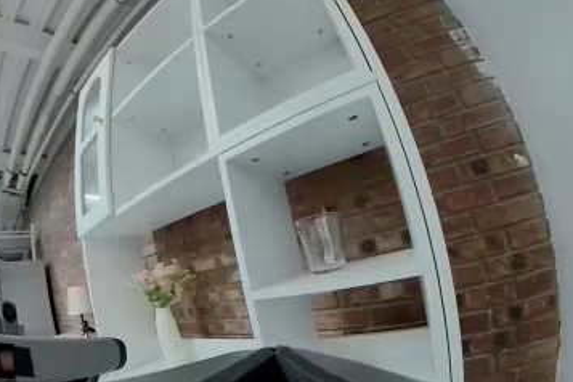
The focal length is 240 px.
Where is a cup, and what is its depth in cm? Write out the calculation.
Location: (321, 243)
Endpoints: (300, 248), (341, 238)
Size in pixels = √((341 − 300)² + (248 − 238)²) = 42 px
Actual size ≈ 7.1 cm
Depth = focal length × actual size ÷ size in pixels = 240 × 7.1 ÷ 42 = 40.6 cm
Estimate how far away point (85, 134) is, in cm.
75.3
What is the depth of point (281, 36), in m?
0.517
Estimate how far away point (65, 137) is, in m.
1.906
